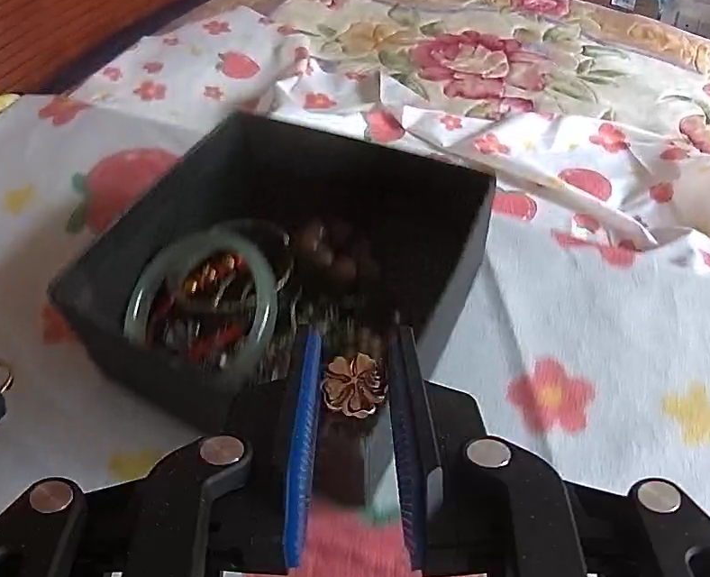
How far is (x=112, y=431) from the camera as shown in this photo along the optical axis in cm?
20.6

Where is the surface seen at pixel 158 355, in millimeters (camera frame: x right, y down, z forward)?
(-60, 22, 163)

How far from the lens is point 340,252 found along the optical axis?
0.230 metres

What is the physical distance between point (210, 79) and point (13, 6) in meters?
0.410

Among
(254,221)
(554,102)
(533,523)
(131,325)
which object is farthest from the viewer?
(554,102)

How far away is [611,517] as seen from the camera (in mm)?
75

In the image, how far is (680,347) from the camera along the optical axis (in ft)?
0.724

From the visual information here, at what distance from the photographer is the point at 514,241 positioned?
0.269 metres

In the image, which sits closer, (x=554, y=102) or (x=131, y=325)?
(x=131, y=325)

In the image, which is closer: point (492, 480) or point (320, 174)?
point (492, 480)

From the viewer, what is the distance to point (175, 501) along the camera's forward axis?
0.072 meters

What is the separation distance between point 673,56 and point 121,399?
1202 mm

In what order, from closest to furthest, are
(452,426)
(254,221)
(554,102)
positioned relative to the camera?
(452,426)
(254,221)
(554,102)

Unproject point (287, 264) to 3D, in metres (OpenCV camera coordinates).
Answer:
(-0.028, -0.010, 0.232)

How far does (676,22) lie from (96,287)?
2.007 meters

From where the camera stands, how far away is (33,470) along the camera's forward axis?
0.192m

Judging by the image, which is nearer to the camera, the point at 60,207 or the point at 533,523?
the point at 533,523

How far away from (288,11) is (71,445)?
1067 mm

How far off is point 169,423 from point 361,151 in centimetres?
13.8

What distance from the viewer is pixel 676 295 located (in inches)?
9.45

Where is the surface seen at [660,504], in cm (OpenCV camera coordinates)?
(4.5, 3.4, 6.9)

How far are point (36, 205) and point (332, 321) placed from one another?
21.7 centimetres

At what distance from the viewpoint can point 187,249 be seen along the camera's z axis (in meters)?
0.229
